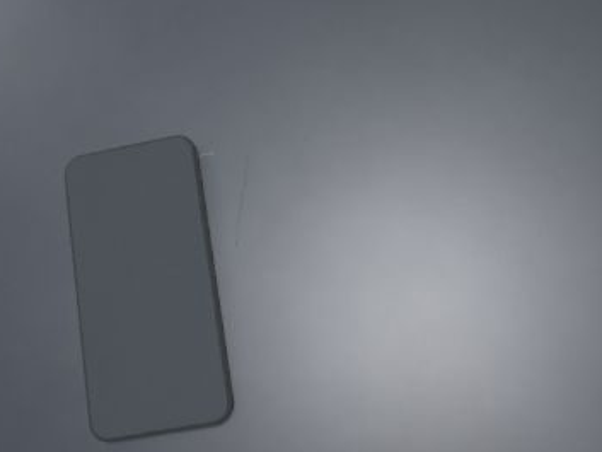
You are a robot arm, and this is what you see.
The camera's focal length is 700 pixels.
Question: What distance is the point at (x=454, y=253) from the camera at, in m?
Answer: ~0.340 metres

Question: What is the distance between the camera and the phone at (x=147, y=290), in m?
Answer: ~0.344 metres

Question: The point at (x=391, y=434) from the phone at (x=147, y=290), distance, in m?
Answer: ~0.137 metres

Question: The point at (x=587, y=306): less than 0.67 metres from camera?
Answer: yes

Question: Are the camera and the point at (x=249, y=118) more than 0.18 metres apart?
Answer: yes

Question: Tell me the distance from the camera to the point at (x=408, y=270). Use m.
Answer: ~0.340 metres

